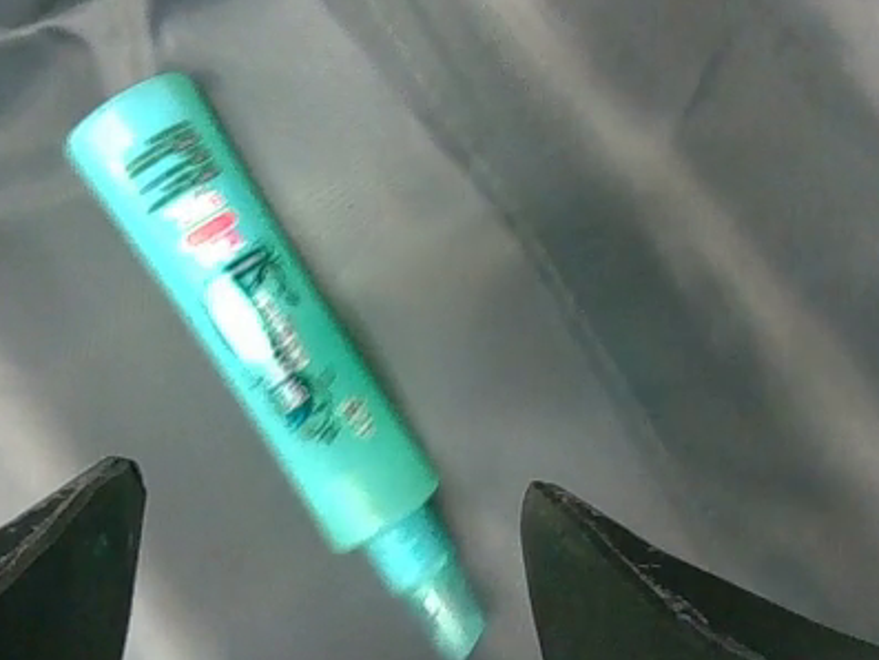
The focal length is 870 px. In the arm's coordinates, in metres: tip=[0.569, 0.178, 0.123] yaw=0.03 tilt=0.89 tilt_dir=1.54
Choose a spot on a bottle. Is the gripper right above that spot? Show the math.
Bottle: pixel (153, 151)
Where the gripper would land: (309, 473)
Error right in the picture ≈ -0.039 m
Error up in the picture ≈ 0.082 m
Picture right, in the arm's axes = (cos(yaw), sin(yaw)) = (cos(0.03), sin(0.03)) = (1.000, 0.030)
Picture up, in the arm's axes = (-sin(yaw), cos(yaw)) = (-0.030, 1.000)
Move = error right * picture right + error up * picture up = -0.039 * (1.000, 0.030) + 0.082 * (-0.030, 1.000) = (-0.041, 0.081) m
Target = tip + move = (0.569, 0.178) + (-0.041, 0.081) = (0.528, 0.259) m
Length of the move = sqrt((-0.041)^2 + 0.081^2) = 0.091 m
Lined up (within 0.02 m)? 0.091 >= 0.02, so no
